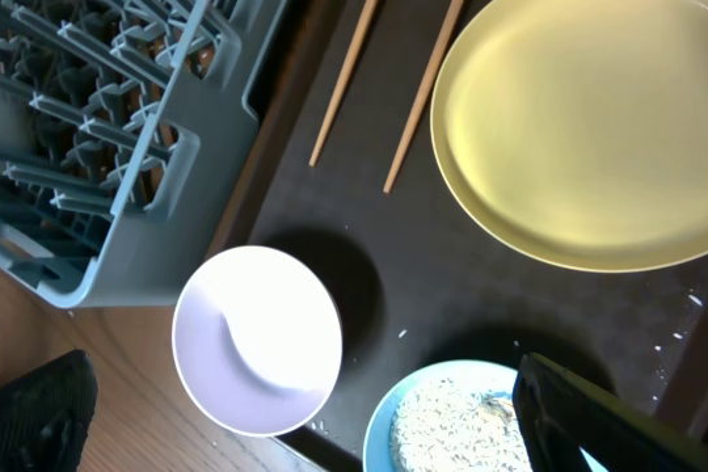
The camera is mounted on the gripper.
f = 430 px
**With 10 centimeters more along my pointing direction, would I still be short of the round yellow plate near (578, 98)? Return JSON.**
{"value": true}

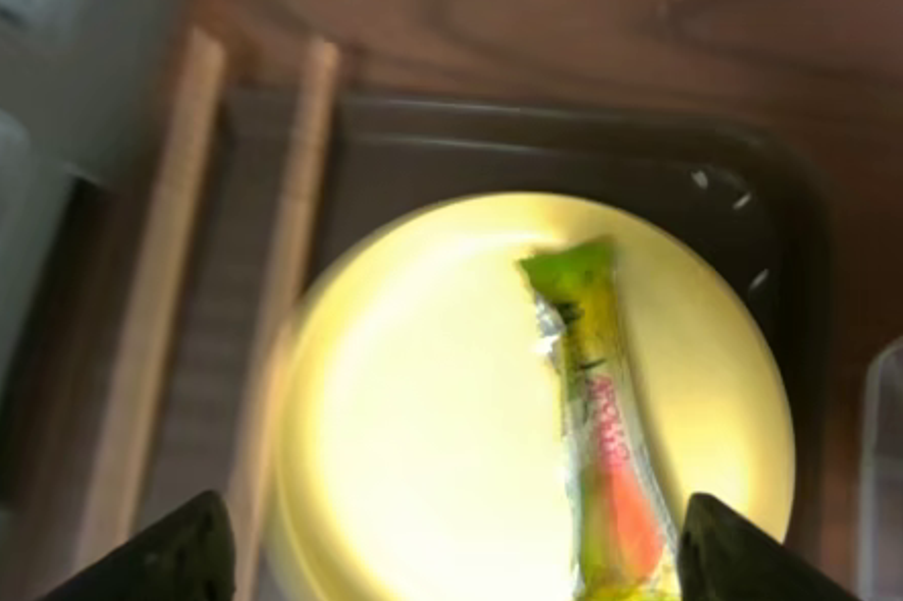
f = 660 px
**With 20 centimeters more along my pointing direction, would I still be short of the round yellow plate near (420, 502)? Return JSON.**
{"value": false}

